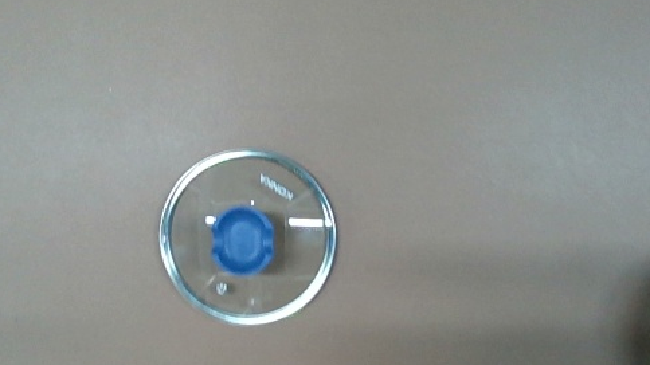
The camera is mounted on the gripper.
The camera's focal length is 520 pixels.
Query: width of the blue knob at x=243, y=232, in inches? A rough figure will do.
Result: Probably around 2 inches.
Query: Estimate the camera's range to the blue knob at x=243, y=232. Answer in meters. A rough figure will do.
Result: Roughly 0.46 meters from the viewpoint.
